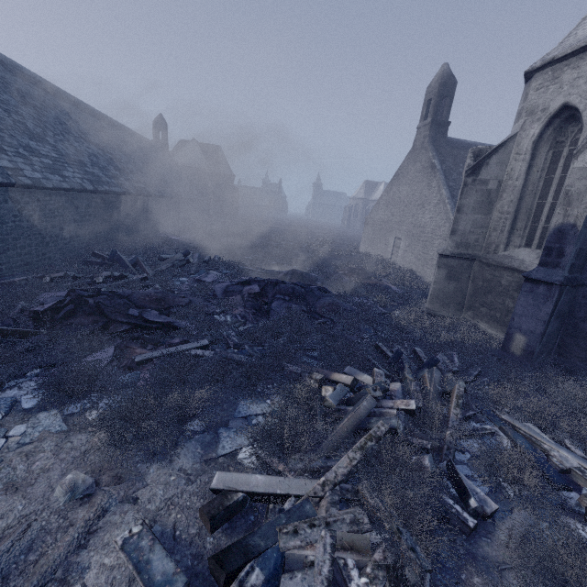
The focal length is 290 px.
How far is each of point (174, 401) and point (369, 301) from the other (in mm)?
7617

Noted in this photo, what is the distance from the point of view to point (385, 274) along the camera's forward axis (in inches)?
655

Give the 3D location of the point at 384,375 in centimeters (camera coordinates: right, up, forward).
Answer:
(171, -153, 548)

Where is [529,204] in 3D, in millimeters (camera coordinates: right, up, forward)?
(6683, 2530, 8305)

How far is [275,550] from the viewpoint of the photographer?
8.64ft

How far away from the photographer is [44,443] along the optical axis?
3.53 metres

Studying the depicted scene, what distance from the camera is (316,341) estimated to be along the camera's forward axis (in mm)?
6676

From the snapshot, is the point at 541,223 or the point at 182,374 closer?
the point at 182,374

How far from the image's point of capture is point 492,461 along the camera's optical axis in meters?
4.01

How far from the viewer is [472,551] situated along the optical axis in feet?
9.77

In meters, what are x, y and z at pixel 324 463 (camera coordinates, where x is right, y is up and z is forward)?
(0.37, -2.08, 3.58)

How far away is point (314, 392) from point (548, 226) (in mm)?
7948

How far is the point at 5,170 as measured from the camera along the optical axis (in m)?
9.09

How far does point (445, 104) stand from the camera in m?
19.0

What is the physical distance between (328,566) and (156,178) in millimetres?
28580

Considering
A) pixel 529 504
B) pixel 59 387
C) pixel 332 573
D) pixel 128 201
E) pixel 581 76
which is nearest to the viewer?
pixel 332 573

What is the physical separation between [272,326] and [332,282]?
607 centimetres

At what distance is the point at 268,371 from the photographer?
5387mm

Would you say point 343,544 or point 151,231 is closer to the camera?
point 343,544

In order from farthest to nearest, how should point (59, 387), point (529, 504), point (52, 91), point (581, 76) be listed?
1. point (52, 91)
2. point (581, 76)
3. point (59, 387)
4. point (529, 504)

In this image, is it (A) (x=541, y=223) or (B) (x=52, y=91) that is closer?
(A) (x=541, y=223)

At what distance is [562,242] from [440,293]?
402 centimetres

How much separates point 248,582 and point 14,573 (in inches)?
74.5
